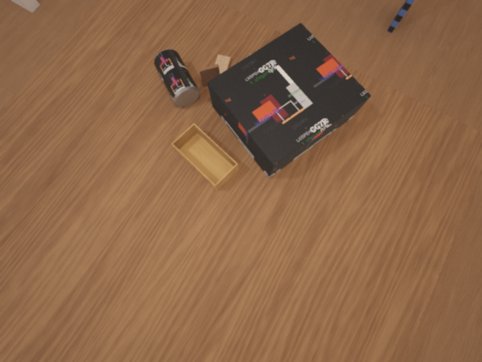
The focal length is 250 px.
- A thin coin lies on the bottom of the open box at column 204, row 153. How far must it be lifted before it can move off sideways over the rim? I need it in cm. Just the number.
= 4.3
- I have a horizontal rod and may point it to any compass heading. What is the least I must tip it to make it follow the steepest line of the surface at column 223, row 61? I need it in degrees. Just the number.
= 0
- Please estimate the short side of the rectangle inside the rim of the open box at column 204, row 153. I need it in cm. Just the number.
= 6.4
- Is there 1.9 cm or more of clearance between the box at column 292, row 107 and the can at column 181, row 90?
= Yes
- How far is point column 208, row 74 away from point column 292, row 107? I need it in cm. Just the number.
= 22.5
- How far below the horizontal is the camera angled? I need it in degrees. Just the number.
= 76
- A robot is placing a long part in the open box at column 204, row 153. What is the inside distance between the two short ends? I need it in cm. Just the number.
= 13.3
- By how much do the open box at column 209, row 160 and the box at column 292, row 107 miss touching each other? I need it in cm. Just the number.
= 4.4
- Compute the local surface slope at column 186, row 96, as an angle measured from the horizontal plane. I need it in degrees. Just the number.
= 90
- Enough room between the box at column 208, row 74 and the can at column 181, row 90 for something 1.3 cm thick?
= Yes
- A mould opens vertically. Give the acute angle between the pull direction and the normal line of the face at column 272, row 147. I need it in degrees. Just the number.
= 0
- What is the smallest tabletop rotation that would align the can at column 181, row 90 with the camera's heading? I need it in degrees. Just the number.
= 26
